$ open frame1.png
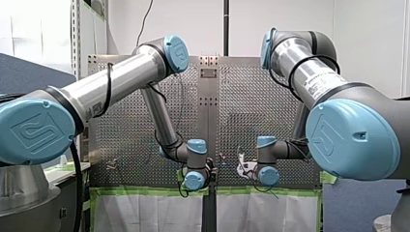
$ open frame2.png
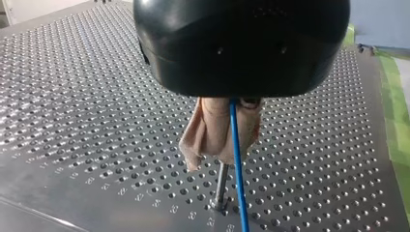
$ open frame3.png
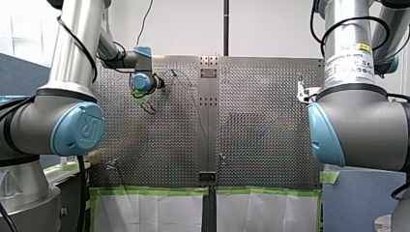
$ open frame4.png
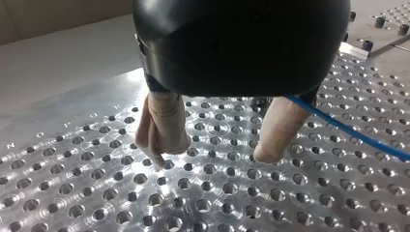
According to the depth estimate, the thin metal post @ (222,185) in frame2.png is 29.0 centimetres from the camera.
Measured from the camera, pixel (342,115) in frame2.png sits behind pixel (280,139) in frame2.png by 6.5 centimetres.
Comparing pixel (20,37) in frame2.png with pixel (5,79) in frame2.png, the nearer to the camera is pixel (5,79) in frame2.png.
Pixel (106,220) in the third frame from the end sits 28.3 centimetres from the camera.
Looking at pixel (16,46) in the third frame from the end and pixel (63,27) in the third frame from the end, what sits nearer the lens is pixel (16,46) in the third frame from the end.
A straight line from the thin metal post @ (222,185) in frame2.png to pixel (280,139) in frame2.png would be 15.3 centimetres long.
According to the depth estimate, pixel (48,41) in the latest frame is 204.8 centimetres from the camera.
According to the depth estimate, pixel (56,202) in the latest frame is 17.2 centimetres from the camera.
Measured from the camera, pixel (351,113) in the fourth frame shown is 23.7 centimetres away.
